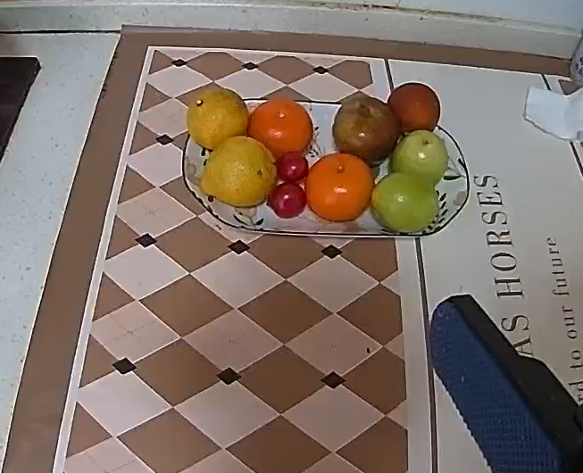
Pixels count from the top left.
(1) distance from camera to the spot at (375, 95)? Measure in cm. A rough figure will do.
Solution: 61
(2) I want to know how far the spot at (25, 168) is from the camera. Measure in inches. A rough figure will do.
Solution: 20
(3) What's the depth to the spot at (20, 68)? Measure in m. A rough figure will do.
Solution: 0.58
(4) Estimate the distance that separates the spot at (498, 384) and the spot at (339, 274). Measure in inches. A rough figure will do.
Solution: 15
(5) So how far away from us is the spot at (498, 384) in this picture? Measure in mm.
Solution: 96
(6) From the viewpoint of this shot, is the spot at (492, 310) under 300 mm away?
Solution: no
